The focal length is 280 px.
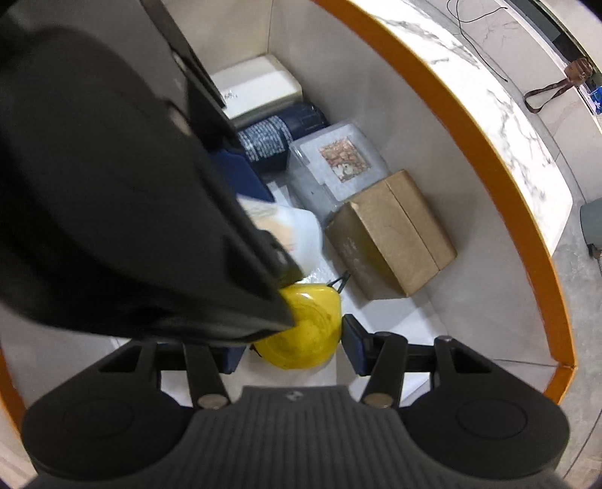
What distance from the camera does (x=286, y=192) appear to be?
195 millimetres

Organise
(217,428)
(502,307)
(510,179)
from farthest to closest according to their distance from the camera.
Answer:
1. (502,307)
2. (510,179)
3. (217,428)

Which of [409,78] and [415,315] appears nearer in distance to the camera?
[409,78]

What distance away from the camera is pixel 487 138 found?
0.09 metres

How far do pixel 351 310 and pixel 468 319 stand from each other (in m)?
0.08

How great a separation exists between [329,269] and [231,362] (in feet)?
0.35

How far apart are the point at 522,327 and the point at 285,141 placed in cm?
18.1

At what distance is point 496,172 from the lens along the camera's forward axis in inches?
3.71

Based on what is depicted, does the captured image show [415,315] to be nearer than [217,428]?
No

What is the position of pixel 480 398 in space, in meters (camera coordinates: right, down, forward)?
(0.044, 0.035, 0.050)

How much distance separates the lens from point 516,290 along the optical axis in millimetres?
110

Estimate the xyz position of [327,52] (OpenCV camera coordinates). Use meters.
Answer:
(0.018, -0.120, 0.138)

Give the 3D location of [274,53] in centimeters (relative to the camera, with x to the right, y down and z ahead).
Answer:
(-1.8, -15.9, 18.4)

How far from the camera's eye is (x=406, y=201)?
141 millimetres

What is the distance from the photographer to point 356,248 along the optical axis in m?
0.15

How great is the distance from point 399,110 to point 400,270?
3.23 inches

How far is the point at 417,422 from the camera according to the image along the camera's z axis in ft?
0.15

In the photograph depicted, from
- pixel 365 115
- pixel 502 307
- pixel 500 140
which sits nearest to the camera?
pixel 502 307

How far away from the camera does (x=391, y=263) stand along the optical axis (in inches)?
5.32

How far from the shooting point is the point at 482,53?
933mm

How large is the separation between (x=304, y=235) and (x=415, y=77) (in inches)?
3.75

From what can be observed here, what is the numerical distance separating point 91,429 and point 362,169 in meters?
0.16

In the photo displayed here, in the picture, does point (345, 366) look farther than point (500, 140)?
No
